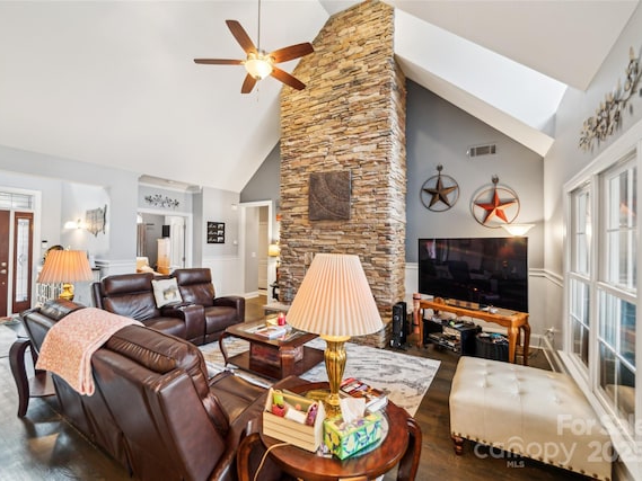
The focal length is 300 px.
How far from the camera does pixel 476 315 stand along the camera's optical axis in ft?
10.9

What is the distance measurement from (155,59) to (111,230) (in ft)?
9.28

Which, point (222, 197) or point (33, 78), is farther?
point (222, 197)

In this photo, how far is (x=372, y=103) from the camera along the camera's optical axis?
4.30 meters

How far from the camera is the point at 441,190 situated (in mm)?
4623

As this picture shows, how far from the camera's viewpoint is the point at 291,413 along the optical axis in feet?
3.80

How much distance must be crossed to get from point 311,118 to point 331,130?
0.46 meters

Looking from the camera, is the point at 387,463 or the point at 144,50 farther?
the point at 144,50

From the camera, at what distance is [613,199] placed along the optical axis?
193cm

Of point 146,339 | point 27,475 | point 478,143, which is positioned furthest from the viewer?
point 478,143

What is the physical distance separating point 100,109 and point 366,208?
3.97 metres

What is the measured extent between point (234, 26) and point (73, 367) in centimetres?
284

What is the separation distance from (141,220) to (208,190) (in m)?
2.99

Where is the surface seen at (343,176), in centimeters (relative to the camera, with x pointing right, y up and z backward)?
(33, 97, -447)

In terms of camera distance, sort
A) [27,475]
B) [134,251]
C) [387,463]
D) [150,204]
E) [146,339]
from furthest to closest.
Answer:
[150,204]
[134,251]
[27,475]
[146,339]
[387,463]

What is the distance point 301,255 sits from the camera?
16.1 feet

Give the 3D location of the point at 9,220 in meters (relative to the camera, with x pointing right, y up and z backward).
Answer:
(-5.74, 0.37, -5.28)

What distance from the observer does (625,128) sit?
155 centimetres

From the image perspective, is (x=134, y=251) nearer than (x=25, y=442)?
No

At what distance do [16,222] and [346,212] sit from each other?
6164mm

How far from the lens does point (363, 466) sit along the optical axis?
105 centimetres

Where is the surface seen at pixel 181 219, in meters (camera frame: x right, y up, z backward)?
(-3.48, 0.53, -7.23)

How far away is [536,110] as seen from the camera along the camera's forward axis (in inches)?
127
